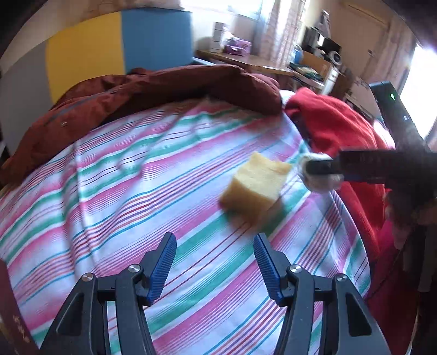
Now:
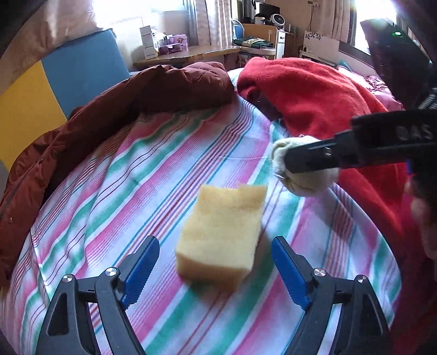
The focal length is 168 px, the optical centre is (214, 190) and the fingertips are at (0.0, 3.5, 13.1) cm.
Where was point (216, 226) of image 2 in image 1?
[259, 174]
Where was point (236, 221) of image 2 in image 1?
[270, 176]
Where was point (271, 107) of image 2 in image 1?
[306, 128]
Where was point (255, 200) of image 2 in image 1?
[284, 171]
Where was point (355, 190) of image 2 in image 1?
[347, 199]
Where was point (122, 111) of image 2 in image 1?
[196, 86]
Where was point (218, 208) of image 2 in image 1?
[262, 166]
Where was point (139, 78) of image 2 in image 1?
[221, 69]
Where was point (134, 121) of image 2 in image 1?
[202, 98]
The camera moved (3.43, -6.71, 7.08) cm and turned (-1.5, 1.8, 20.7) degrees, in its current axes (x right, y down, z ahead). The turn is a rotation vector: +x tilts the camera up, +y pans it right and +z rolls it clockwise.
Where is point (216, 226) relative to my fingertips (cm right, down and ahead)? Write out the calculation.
Same point in image 1: (259, 174)
Lens distortion: small
Without the rotation = (259, 174) rotated by (1.5, -1.8, -20.7) degrees = (244, 156)
Disparity in y = 156 - 226 = -70 px
Pixels from centre = 156 - 190 = -34 px
Depth = (focal length * move down - pixels from centre * move ahead) / disparity = (168 * (-6.71) - (-34) * 7.08) / (-70) = (-1127.28 - (-240.72)) / (-70) = -886.56 / (-70) = 12.7 cm
Right of the camera = (x - centre x) * depth / focal length = (216 - 214) * 12.7 / 168 = 0.2 cm
Down from the camera = (y - centre y) * depth / focal length = (226 - 190) * 12.7 / 168 = 2.7 cm
From the fingertips = (right, down, depth) - fingertips = (0.2, 2.7, 12.7) - (0.0, 3.5, 13.1) = (0.2, -0.8, -0.4) cm
If I closed now, would that point be between the fingertips? yes
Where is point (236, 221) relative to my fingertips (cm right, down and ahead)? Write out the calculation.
Same point in image 1: (270, 176)
Lens distortion: small
Without the rotation = (270, 176) rotated by (1.5, -1.8, -20.7) degrees = (255, 154)
Disparity in y = 154 - 221 = -67 px
Pixels from centre = 154 - 190 = -36 px
Depth = (focal length * move down - pixels from centre * move ahead) / disparity = (168 * (-6.71) - (-36) * 7.08) / (-67) = (-1127.28 - (-254.88)) / (-67) = -872.4 / (-67) = 13.0 cm
Right of the camera = (x - centre x) * depth / focal length = (236 - 214) * 13.0 / 168 = 1.7 cm
Down from the camera = (y - centre y) * depth / focal length = (221 - 190) * 13.0 / 168 = 2.4 cm
From the fingertips = (right, down, depth) - fingertips = (1.7, 2.4, 13.0) - (0.0, 3.5, 13.1) = (1.7, -1.1, -0.1) cm
If I closed now, would that point be between the fingertips? yes
